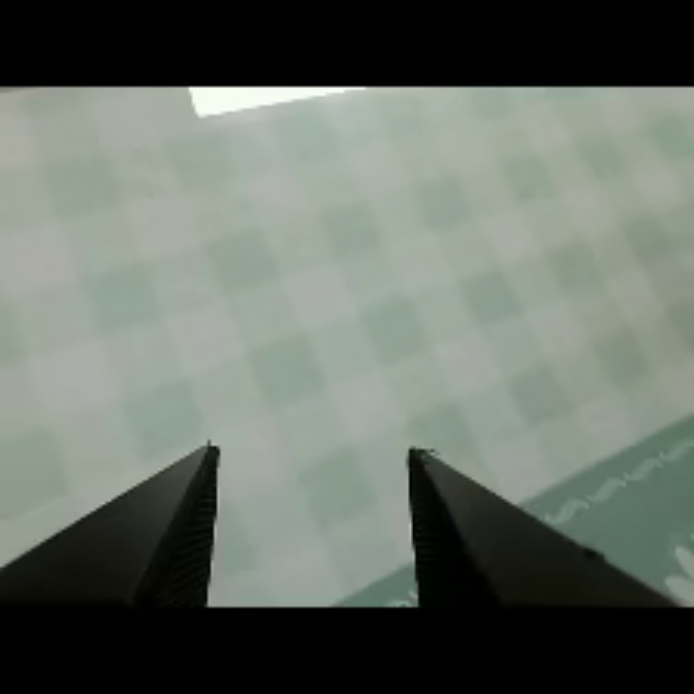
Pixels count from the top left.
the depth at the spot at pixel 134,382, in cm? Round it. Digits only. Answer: 43
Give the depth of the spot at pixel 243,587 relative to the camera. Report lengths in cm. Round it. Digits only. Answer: 41
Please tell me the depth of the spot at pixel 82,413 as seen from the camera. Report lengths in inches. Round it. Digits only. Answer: 16
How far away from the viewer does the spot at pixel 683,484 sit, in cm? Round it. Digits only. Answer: 51
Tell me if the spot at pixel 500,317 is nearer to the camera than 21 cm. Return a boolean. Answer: False
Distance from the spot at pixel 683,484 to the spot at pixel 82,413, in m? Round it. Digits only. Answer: 0.40
